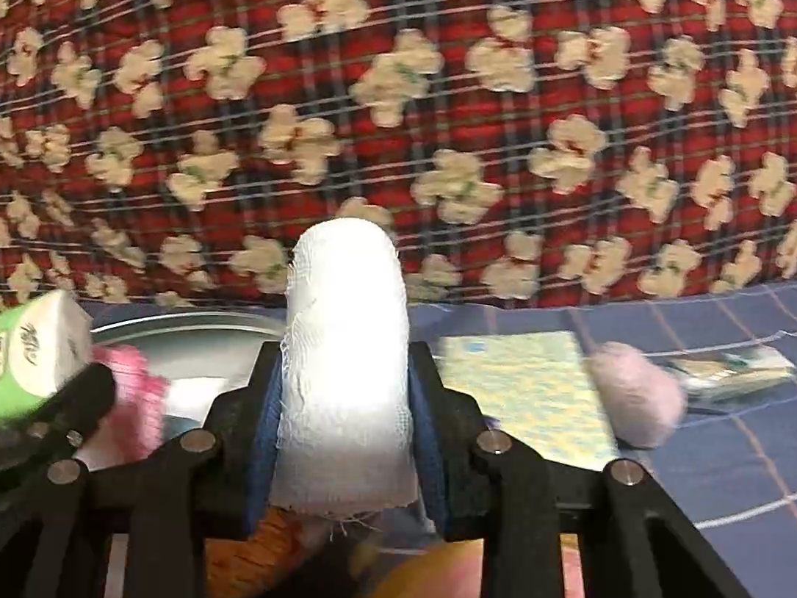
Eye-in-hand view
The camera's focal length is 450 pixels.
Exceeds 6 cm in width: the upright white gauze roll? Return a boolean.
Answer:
False
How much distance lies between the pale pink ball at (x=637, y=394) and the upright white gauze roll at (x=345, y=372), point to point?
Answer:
Roughly 18.7 cm.
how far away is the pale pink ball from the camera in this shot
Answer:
Roughly 19.2 cm.
